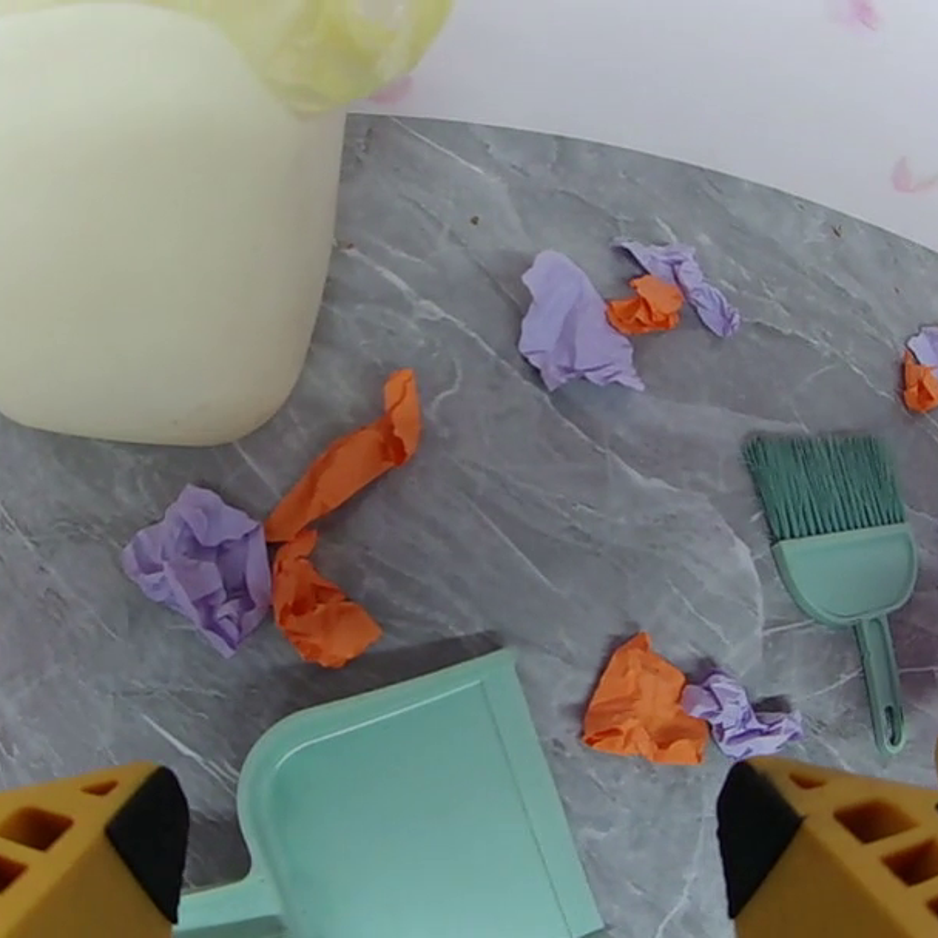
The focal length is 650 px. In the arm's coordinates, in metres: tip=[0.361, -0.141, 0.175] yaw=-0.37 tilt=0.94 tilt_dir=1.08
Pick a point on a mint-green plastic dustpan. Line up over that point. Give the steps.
Mint-green plastic dustpan: pixel (403, 815)
Where the gripper would land: (393, 785)
Offset right in the picture ≈ 0.004 m
Offset up in the picture ≈ -0.012 m
Picture right, in the arm's axes = (cos(yaw), sin(yaw)) = (cos(-0.37), sin(-0.37)) = (0.932, -0.362)
Picture up, in the arm's axes = (-sin(yaw), cos(yaw)) = (0.362, 0.932)
Move = offset right × picture right + offset up × picture up = 0.004 × (0.932, -0.362) + (-0.012) × (0.362, 0.932) = (-0.001, -0.013) m
New position = tip + move = (0.361, -0.141) + (-0.001, -0.013) = (0.360, -0.154) m
Distance to move = √((-0.001)² + (-0.013)²) = 0.013 m
Lined up already (within 0.02 m)? 0.013 < 0.02, so yes
